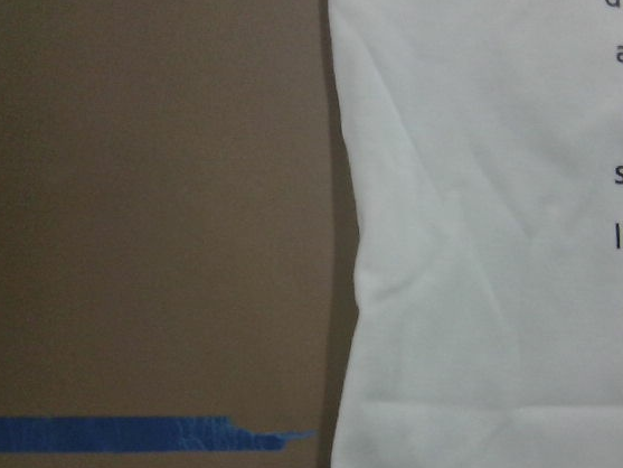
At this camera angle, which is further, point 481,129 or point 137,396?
point 481,129

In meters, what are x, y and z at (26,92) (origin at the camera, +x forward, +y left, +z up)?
(0.161, 0.086, 0.043)

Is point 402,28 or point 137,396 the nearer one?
point 137,396

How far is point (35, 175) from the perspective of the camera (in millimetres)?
157

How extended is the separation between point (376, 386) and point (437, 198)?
62mm

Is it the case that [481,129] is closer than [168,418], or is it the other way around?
[168,418]

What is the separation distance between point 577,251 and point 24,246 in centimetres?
17.1

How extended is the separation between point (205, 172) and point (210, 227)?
0.017 m

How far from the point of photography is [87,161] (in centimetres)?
15.9

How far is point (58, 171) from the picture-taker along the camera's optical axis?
0.158m

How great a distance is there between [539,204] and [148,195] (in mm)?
125

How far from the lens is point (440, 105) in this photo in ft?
0.563

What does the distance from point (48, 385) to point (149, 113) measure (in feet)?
0.278

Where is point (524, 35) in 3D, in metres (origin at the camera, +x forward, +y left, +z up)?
(0.179, -0.073, 0.068)

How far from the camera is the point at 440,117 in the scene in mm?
171

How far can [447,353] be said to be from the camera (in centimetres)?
15.8

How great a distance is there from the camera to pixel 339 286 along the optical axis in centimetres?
16.0

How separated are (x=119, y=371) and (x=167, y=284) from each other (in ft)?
0.091

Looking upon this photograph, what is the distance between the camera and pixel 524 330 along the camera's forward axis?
162 mm

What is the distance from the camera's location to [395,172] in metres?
0.165

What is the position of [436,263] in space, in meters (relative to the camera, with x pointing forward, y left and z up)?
(0.162, -0.039, -0.009)
